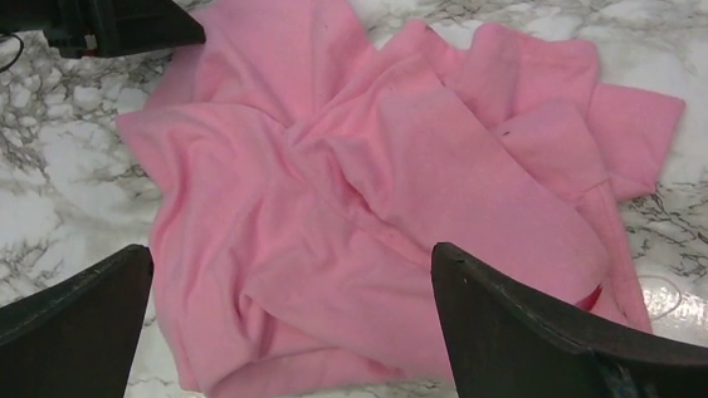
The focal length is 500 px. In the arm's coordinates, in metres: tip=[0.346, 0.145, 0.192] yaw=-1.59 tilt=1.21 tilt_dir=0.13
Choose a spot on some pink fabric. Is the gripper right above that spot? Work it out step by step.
Pink fabric: at (312, 156)
Spot straight below the gripper: (396, 297)
Offset right in the picture ≈ -0.047 m
Offset up in the picture ≈ 0.089 m
Picture right, in the arm's axes = (cos(yaw), sin(yaw)) = (cos(-1.59), sin(-1.59)) = (-0.019, -1.000)
Picture up, in the arm's axes = (-sin(yaw), cos(yaw)) = (1.000, -0.019)
Move = offset right * picture right + offset up * picture up = -0.047 * (-0.019, -1.000) + 0.089 * (1.000, -0.019) = (0.090, 0.045) m
Goal = tip + move = (0.346, 0.145) + (0.090, 0.045) = (0.436, 0.190) m
Length of the move = sqrt(0.090^2 + 0.045^2) = 0.101 m
Lined up (within 0.02 m)? 0.101 >= 0.02, so no
